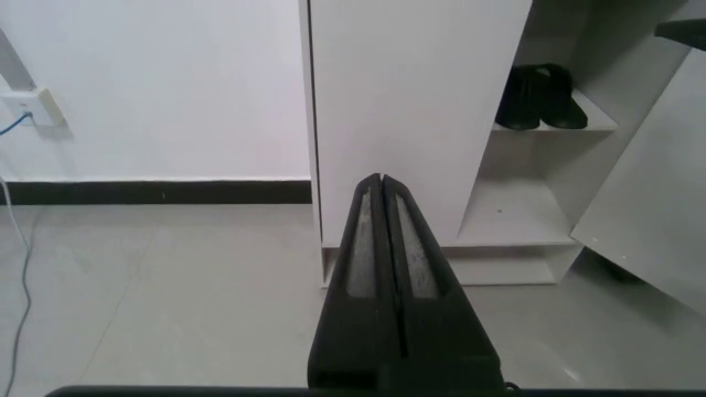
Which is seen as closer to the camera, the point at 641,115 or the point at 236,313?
the point at 641,115

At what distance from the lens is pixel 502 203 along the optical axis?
617 mm

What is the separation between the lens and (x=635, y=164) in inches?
17.95

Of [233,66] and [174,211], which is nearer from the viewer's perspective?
[233,66]

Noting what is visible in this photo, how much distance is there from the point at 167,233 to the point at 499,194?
24.75 inches

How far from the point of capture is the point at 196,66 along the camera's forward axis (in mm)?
592

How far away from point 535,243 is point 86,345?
0.720m

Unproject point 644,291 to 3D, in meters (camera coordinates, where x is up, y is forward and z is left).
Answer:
(-0.159, 0.658, -0.537)

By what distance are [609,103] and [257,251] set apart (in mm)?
611

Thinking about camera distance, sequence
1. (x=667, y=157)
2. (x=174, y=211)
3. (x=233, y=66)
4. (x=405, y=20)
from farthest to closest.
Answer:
(x=174, y=211), (x=233, y=66), (x=667, y=157), (x=405, y=20)

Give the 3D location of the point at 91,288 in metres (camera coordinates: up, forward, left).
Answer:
(-0.146, 0.628, 0.453)

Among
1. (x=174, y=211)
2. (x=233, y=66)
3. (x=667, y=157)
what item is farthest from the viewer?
(x=174, y=211)

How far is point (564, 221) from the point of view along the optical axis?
591mm

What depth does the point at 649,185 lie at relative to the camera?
17.83 inches

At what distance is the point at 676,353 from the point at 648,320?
57 mm

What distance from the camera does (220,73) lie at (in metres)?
0.601

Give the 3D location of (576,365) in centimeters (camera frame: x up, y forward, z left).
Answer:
(-25.2, 56.4, -35.3)

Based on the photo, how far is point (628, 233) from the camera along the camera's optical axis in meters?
0.497

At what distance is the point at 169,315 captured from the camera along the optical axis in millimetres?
597

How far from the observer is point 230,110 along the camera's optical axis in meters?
0.643

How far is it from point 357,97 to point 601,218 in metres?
0.398

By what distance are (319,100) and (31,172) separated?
2.205 feet

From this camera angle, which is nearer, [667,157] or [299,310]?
[667,157]
